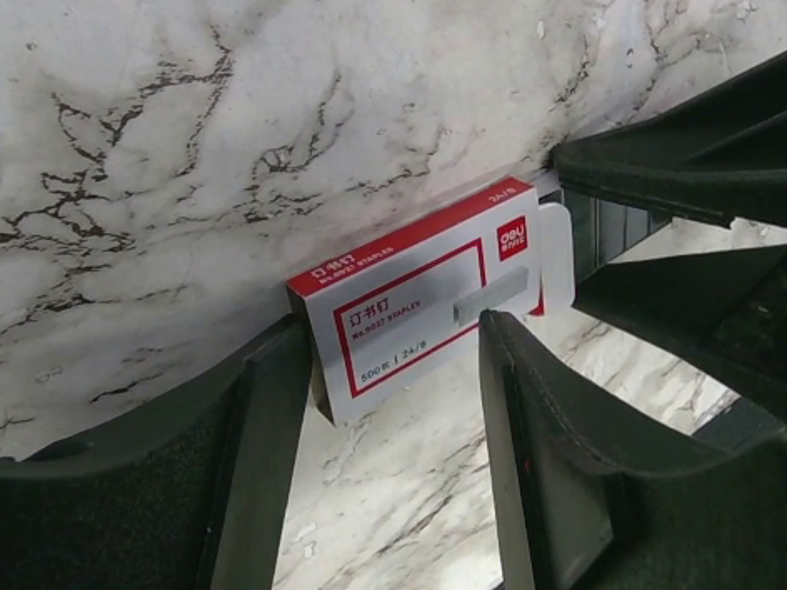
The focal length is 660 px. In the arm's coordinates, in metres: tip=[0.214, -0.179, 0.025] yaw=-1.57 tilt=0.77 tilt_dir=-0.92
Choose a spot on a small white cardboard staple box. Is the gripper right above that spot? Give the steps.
Small white cardboard staple box: pixel (419, 304)
Where the gripper would land: (384, 318)
Gap right in the picture ≈ 0.010 m
Gap up in the picture ≈ 0.001 m
Picture right, in the arm's axes = (cos(yaw), sin(yaw)) = (cos(-1.57), sin(-1.57)) = (0.001, -1.000)
Picture up, in the arm's axes = (-sin(yaw), cos(yaw)) = (1.000, 0.001)
Move = gap right × picture right + gap up × picture up = 0.010 × (0.001, -1.000) + 0.001 × (1.000, 0.001) = (0.001, -0.010) m
Goal = tip + move = (0.214, -0.179) + (0.001, -0.010) = (0.215, -0.189) m
Distance to move = √(0.001² + (-0.010)²) = 0.010 m
Lined up (within 0.02 m)? 0.010 < 0.02, so yes
